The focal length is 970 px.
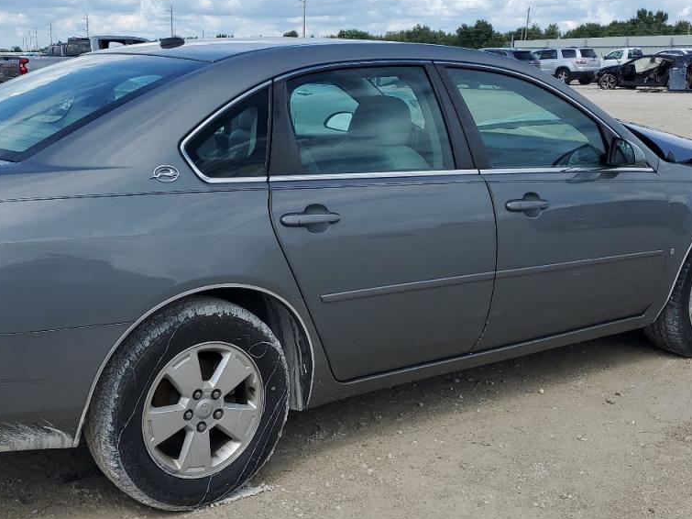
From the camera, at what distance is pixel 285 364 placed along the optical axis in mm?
3477

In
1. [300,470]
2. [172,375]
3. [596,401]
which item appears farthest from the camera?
[596,401]

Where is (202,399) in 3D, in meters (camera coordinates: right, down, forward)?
(-0.49, 0.47, 3.26)

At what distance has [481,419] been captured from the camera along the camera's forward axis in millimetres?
4318

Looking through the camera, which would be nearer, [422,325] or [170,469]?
[170,469]

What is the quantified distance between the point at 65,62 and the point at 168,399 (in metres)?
1.68

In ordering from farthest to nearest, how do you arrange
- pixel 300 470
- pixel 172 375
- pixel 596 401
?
pixel 596 401, pixel 300 470, pixel 172 375

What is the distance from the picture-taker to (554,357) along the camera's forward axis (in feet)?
17.2

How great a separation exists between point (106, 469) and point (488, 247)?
1769 millimetres

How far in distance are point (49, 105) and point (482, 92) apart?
184cm

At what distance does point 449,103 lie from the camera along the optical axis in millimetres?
4063

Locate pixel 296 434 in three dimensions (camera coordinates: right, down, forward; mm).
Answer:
(-210, 736, 4084)

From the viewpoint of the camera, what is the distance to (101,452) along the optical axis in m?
3.08

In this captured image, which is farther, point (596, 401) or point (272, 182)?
point (596, 401)

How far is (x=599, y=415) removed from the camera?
444 centimetres

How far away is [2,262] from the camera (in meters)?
2.76

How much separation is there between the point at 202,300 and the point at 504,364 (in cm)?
229

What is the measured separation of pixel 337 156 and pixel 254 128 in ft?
1.19

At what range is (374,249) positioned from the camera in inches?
142

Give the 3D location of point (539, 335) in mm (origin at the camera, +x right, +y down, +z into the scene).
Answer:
(846, 333, 4367)

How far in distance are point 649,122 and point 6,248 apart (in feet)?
62.2

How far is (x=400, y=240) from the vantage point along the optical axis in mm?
3679

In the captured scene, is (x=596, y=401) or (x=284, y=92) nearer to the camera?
(x=284, y=92)
